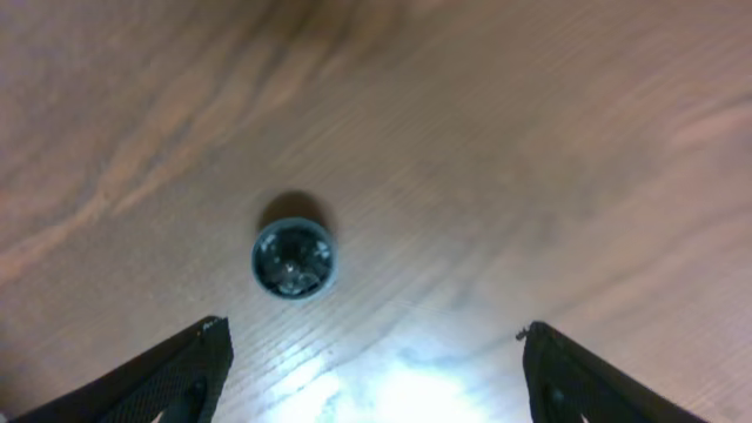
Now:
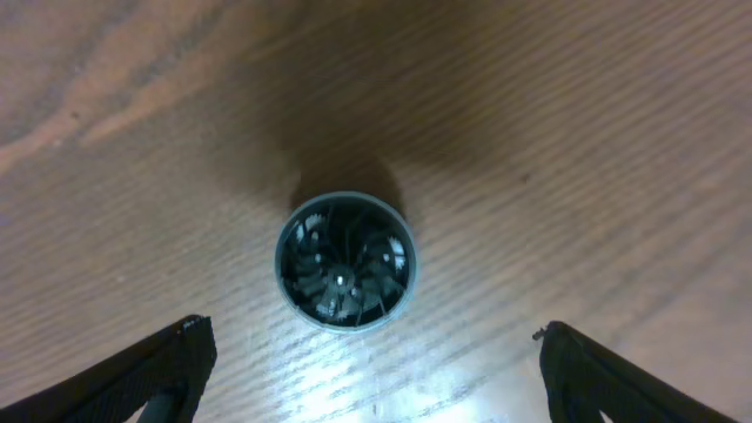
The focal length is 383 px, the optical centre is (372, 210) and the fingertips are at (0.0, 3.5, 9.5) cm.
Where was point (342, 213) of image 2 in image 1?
[286, 232]
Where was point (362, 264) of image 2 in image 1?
[302, 258]
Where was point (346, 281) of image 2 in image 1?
[294, 269]
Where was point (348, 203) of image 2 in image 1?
[289, 226]
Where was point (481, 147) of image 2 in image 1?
[368, 177]
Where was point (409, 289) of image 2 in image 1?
[334, 268]
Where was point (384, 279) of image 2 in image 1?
[316, 264]
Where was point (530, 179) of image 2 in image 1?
[402, 191]
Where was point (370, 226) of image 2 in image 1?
[305, 236]
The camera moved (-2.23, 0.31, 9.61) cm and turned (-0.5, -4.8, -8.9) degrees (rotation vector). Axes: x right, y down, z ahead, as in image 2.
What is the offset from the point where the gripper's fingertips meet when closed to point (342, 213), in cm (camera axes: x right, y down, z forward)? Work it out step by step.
Match in image 1: (286, 232)
Lens distortion: small
With the camera's turn undone = (286, 232) rotated by (0.5, 4.8, 8.9) degrees = (317, 217)
Parallax in x = 317 - 342 = -25 px
Pixels from centre = 317 - 372 = -55 px
Depth = (focal length * move right - pixels from centre * move ahead) / parallax = (383 * (-2.23) - (-55) * 9.61) / (-25) = (-854.09 - (-528.55)) / (-25) = -325.54 / (-25) = 13.0 cm
Right of the camera = (x - centre x) * depth / focal length = (342 - 372) * 13.0 / 383 = -1.0 cm
Down from the camera = (y - centre y) * depth / focal length = (213 - 210) * 13.0 / 383 = 0.1 cm
From the fingertips = (right, down, depth) - fingertips = (-1.0, 0.1, 13.0) - (0.0, 3.5, 9.5) = (-1.0, -3.4, 3.5) cm
Between the fingers? no
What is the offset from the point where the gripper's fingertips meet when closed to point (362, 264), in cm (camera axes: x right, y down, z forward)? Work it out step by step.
Match in image 1: (302, 258)
Lens distortion: small
With the camera's turn undone = (302, 258) rotated by (0.5, 4.8, 8.9) degrees = (328, 245)
Parallax in x = 328 - 362 = -34 px
Pixels from centre = 328 - 372 = -44 px
Depth = (focal length * move right - pixels from centre * move ahead) / parallax = (383 * (-2.23) - (-44) * 9.61) / (-34) = (-854.09 - (-422.84)) / (-34) = -431.25 / (-34) = 12.7 cm
Right of the camera = (x - centre x) * depth / focal length = (362 - 372) * 12.7 / 383 = -0.3 cm
Down from the camera = (y - centre y) * depth / focal length = (264 - 210) * 12.7 / 383 = 1.8 cm
From the fingertips = (right, down, depth) - fingertips = (-0.3, 1.8, 12.7) - (0.0, 3.5, 9.5) = (-0.3, -1.7, 3.2) cm
Between the fingers? no
